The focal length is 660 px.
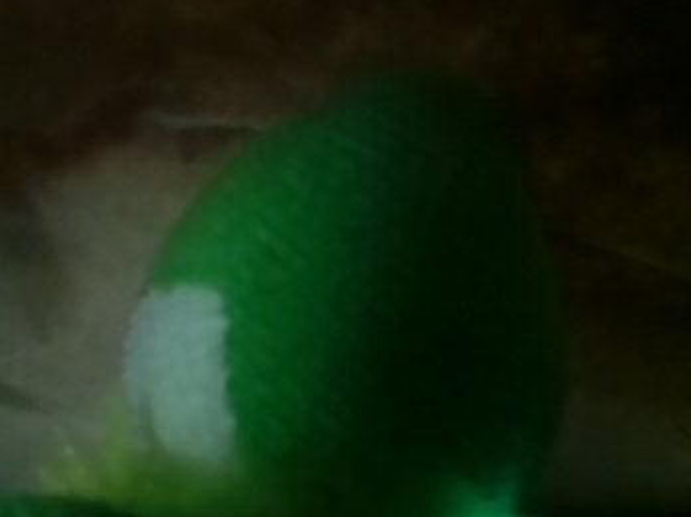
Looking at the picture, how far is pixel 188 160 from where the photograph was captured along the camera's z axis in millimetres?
78

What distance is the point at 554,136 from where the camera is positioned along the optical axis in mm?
80

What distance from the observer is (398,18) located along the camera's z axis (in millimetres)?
79

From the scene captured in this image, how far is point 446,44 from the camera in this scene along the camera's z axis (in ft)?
0.260

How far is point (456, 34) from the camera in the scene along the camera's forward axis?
79 mm
